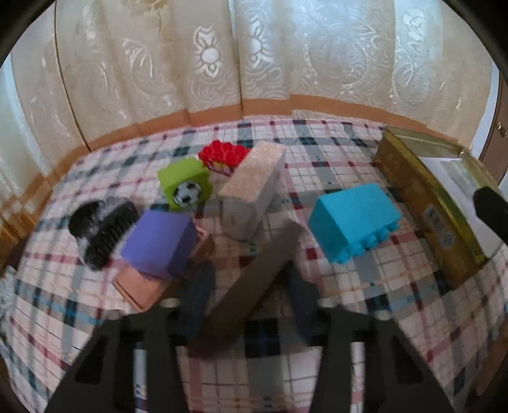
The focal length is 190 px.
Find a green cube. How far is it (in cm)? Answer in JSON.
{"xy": [186, 185], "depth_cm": 15.4}
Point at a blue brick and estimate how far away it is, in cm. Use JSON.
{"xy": [350, 221], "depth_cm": 11.2}
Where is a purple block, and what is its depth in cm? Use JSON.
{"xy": [161, 243], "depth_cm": 10.4}
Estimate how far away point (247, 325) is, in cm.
10.6
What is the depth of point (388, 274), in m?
0.117
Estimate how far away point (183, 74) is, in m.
0.217
